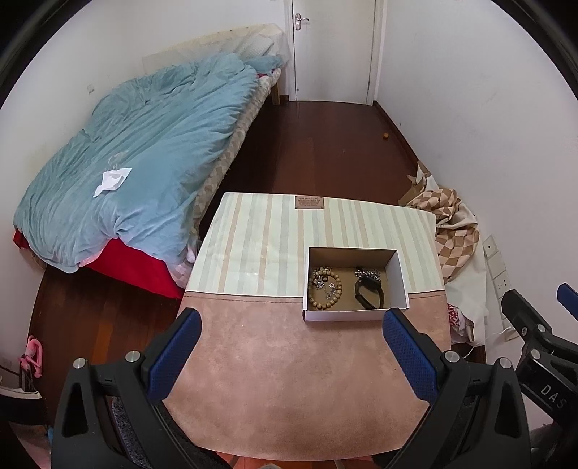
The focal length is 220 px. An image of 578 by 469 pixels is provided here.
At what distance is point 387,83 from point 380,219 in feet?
6.435

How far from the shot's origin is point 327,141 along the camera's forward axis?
5.100 ft

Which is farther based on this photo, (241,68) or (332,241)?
(241,68)

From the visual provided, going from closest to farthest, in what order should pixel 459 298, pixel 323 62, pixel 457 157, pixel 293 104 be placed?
1. pixel 459 298
2. pixel 457 157
3. pixel 323 62
4. pixel 293 104

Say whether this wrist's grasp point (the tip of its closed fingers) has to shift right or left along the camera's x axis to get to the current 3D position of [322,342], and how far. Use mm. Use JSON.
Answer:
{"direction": "right", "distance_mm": 59}

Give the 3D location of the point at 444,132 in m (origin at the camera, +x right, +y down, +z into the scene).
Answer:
(0.886, -0.646, 0.926)

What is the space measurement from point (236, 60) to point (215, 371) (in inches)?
69.26

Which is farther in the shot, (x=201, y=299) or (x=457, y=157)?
(x=457, y=157)

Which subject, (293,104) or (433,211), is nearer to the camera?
(433,211)

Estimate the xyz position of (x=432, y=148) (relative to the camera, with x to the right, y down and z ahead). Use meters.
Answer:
(0.897, -0.606, 1.094)

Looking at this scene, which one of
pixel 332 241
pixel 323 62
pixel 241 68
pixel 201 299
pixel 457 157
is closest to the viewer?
pixel 201 299

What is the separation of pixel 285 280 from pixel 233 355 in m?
0.181

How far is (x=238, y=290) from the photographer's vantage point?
1.434 ft

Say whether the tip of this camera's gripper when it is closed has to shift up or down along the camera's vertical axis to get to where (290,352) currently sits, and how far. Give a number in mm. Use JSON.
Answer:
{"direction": "down", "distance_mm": 159}

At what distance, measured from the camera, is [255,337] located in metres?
0.382

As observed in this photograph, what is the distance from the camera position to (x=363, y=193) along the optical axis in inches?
48.41

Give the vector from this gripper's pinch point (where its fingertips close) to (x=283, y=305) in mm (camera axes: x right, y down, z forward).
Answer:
(-13, 82, 287)

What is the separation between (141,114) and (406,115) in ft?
6.180

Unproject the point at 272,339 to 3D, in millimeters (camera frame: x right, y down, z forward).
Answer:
(-32, 173, 380)

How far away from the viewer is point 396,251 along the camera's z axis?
15.43 inches

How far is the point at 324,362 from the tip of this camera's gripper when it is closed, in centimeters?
28.9

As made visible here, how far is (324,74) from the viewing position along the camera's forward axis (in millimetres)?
1799

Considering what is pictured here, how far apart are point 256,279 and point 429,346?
40.0 centimetres

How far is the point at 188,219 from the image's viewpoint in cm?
51.3

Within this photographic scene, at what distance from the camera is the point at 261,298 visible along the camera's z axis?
1.398 feet

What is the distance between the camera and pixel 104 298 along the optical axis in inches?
33.84

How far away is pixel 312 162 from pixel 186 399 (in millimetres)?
1414
